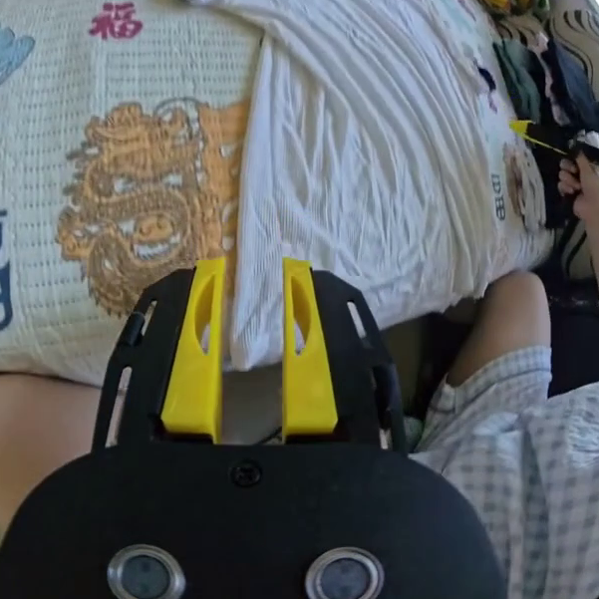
closest to lens, the spot at (460,315) or the spot at (455,206)	the spot at (455,206)
the spot at (341,405) distance from lens	2.8 inches
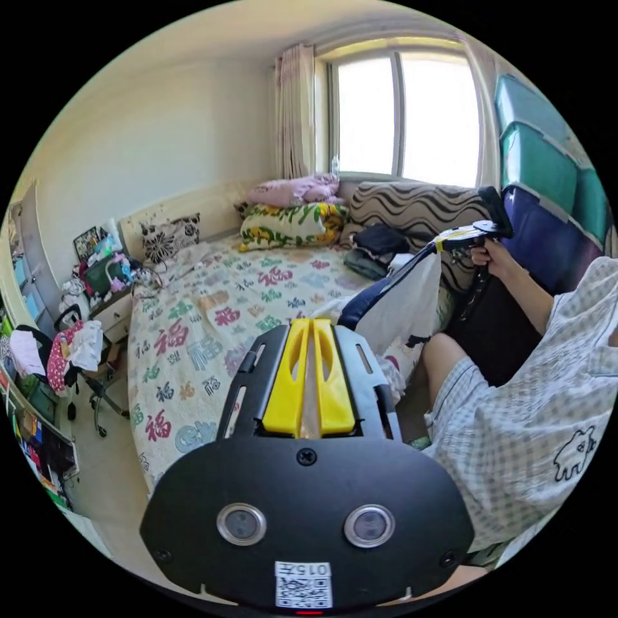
closest to lens, the spot at (210,418) or the spot at (203,201)	the spot at (210,418)
the spot at (348,422) distance from lens	2.4 inches
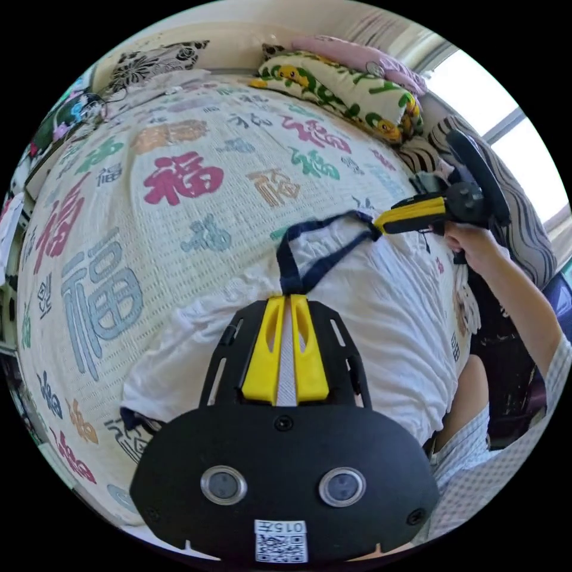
closest to lens, the spot at (270,215) or the spot at (217,246)	the spot at (217,246)
the spot at (358,288) distance from lens	7.9 inches
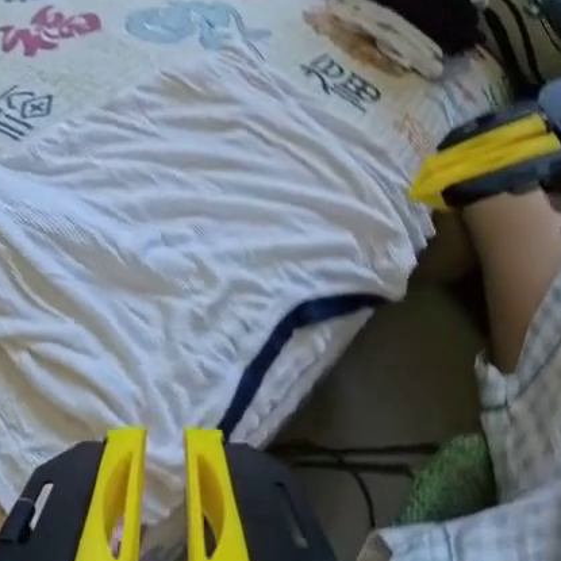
closest to lens, the spot at (131,148) or the spot at (252,391)	the spot at (252,391)
the spot at (100,176) distance from lens	10.0 inches
